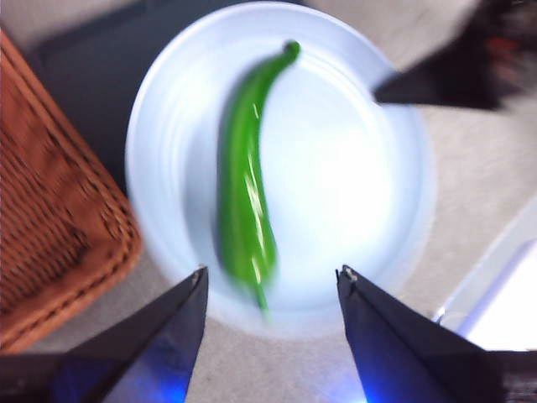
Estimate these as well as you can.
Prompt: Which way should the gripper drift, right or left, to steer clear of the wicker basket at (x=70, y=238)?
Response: Right

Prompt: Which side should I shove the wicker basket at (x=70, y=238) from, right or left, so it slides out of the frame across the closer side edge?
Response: Right

